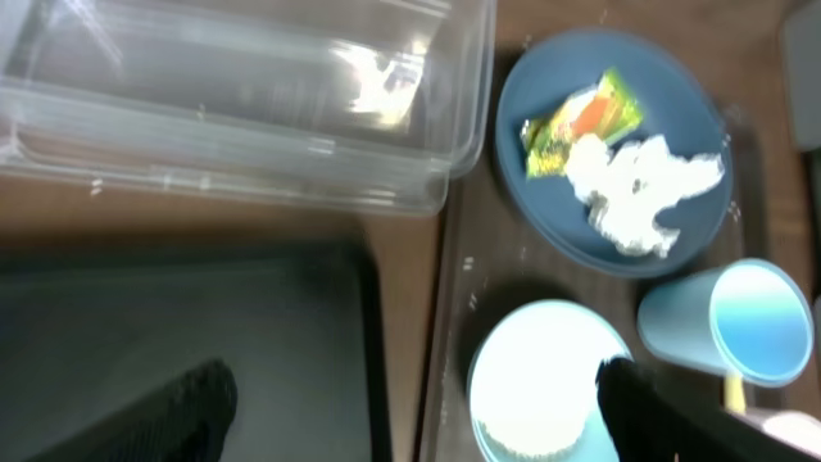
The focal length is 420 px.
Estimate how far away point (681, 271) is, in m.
0.361
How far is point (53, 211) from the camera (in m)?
0.282
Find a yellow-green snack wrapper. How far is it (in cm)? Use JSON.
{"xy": [599, 111], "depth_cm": 36.0}
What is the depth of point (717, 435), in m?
0.061
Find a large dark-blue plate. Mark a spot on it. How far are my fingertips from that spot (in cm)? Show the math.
Where the fingertips would meet: at (409, 379), depth ≈ 9.5 cm
Large dark-blue plate: at (562, 66), depth ≈ 35.1 cm
Ahead = object depth − fingertip depth = 35.1 − 9.5 = 25.6 cm
Right of the fingertips ≈ 12.7 cm
Down from the fingertips ≈ -17.4 cm
Total distance = √(ahead² + right² + down²) = √(25.6² + 12.7² + (-17.4)²) = 33.5 cm
